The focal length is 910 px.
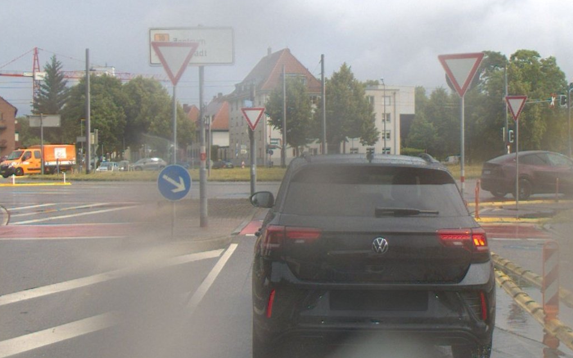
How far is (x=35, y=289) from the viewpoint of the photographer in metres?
11.0

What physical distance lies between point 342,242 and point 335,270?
0.18m

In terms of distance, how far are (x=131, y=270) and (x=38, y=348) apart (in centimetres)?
511

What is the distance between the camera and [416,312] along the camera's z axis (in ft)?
19.6

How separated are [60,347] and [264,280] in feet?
7.42

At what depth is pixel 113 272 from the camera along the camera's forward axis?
12.3 meters

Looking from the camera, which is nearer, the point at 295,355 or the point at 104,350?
the point at 295,355

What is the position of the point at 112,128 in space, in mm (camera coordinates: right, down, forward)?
(-2927, -816, 15370)

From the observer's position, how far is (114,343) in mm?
7701

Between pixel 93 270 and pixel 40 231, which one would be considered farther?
pixel 40 231

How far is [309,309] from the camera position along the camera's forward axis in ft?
20.0

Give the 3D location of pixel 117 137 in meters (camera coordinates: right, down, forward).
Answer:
(-2.83, -0.66, 15.39)

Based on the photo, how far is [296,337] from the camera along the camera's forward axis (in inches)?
239

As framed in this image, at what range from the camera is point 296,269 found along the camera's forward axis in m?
6.14

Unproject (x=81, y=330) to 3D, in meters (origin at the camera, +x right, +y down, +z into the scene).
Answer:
(-1.81, 1.28, 8.13)

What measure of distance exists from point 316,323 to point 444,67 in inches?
404

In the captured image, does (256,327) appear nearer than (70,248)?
Yes

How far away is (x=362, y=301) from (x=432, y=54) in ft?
33.4

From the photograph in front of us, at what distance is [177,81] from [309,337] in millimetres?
9968

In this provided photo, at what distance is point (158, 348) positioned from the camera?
731 centimetres

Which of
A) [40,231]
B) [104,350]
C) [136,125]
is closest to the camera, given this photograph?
[104,350]

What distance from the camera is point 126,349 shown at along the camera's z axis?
7.06m

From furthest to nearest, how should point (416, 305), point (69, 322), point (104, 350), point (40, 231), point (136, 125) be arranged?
1. point (40, 231)
2. point (136, 125)
3. point (69, 322)
4. point (104, 350)
5. point (416, 305)
